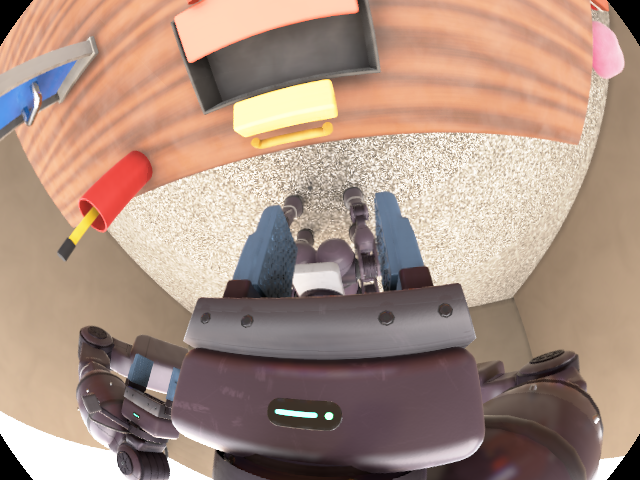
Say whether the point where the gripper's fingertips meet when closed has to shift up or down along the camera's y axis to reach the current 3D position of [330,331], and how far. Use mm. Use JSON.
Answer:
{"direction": "down", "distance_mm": 35}

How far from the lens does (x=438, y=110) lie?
0.237 m

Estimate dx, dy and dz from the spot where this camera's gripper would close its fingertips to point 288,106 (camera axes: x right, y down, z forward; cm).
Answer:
(-3.5, -11.0, 4.6)

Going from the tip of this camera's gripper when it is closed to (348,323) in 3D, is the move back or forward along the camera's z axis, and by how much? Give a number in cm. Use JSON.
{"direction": "back", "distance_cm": 7.0}

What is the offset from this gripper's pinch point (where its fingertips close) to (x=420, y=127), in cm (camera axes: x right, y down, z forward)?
(13.0, -14.3, 12.8)

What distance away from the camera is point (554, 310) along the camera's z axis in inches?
50.67

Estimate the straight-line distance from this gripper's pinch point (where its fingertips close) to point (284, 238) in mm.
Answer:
29

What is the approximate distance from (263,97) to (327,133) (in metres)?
0.073

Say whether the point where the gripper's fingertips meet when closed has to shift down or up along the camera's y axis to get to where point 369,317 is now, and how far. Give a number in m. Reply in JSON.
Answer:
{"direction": "down", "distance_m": 0.032}

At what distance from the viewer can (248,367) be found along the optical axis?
5.5 cm

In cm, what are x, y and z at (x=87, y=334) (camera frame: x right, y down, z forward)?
(-53.6, 21.8, 28.5)

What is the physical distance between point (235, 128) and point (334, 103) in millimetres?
96

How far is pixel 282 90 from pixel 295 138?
0.052 m

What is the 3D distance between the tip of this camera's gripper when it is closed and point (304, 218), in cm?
128.5

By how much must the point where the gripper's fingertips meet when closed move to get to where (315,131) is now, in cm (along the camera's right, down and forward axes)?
(-1.1, -9.8, 7.5)

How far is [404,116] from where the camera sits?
0.825 feet

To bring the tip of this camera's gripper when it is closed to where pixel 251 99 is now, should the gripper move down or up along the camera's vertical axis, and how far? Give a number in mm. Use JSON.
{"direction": "up", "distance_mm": 126}

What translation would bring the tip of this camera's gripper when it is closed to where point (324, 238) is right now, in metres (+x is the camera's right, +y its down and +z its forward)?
(0.024, -0.001, 1.395)

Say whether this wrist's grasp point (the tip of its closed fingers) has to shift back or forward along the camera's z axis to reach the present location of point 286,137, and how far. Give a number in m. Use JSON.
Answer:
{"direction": "forward", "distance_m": 0.081}

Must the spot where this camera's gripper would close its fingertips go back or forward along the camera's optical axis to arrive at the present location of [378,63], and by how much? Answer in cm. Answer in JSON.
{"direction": "forward", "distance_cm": 3.6}
